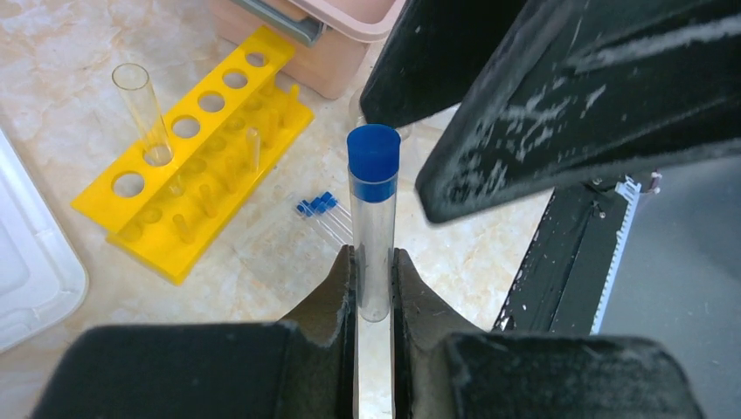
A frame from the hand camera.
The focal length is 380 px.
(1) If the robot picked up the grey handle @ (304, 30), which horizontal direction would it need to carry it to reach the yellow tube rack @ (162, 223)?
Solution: Left
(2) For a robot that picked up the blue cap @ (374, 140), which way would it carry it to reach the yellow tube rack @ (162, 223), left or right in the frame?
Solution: Left
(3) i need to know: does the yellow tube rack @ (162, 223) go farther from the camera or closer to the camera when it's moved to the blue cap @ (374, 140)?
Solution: Closer
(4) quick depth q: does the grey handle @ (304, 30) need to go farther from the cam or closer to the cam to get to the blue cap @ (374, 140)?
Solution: Closer
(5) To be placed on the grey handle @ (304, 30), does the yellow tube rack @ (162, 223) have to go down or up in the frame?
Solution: Up
